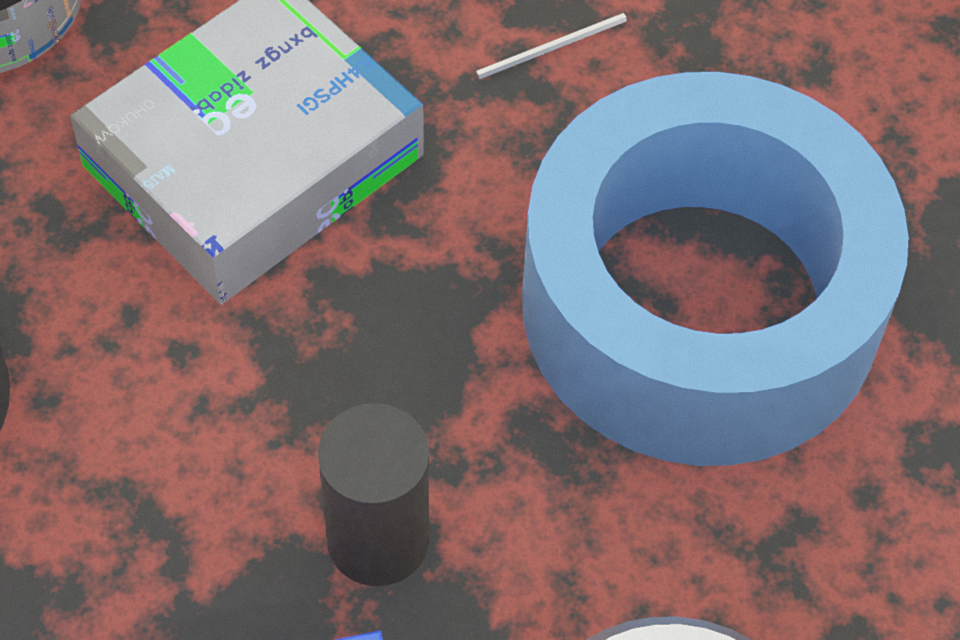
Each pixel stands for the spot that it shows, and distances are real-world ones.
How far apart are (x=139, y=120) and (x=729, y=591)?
0.780 feet

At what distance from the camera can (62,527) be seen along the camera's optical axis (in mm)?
635

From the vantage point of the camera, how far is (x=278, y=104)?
26.69 inches

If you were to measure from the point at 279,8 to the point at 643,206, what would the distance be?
13.7cm

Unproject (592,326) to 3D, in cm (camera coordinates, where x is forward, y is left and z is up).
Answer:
(61.9, -3.3, -0.2)

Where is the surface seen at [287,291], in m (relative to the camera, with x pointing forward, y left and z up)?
(0.678, 0.062, 0.009)

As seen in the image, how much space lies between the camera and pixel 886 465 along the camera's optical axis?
25.64 inches

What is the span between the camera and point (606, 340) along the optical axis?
2.022ft

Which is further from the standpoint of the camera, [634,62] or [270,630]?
[634,62]

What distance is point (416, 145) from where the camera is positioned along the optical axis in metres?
0.70

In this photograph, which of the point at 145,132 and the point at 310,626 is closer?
the point at 310,626

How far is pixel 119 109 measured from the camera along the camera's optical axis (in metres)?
0.68

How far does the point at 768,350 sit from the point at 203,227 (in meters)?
0.18

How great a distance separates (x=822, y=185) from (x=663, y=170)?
2.11 inches

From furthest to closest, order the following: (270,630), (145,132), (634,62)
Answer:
(634,62)
(145,132)
(270,630)

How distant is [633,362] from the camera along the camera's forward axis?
0.61m

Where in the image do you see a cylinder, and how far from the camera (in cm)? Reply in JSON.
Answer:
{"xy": [375, 493], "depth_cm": 57.9}

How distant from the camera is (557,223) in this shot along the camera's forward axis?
636 millimetres
